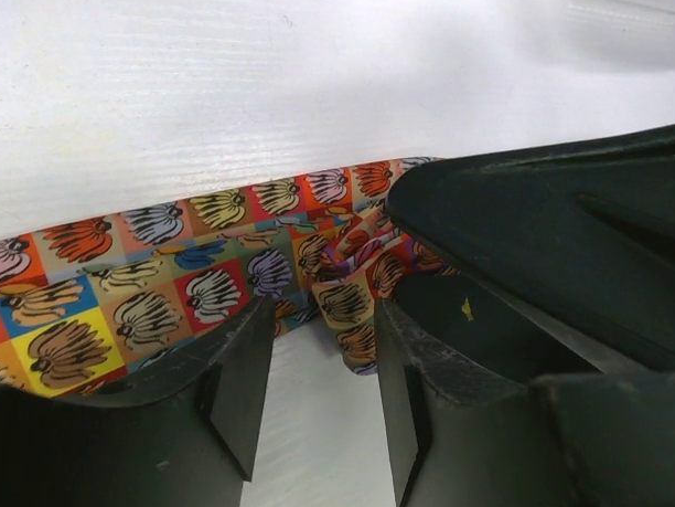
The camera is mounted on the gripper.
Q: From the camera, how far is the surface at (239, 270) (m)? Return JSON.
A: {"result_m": 0.155}
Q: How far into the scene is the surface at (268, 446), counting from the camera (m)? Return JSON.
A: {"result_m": 0.171}
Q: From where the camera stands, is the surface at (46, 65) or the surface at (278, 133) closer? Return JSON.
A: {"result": "surface at (46, 65)"}
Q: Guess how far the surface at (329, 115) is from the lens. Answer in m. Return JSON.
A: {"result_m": 0.183}
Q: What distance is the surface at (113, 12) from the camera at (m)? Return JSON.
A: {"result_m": 0.138}
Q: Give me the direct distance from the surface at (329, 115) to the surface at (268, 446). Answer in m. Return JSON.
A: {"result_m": 0.138}
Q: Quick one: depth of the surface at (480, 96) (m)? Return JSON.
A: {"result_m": 0.234}
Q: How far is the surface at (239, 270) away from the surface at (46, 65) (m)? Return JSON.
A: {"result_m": 0.085}
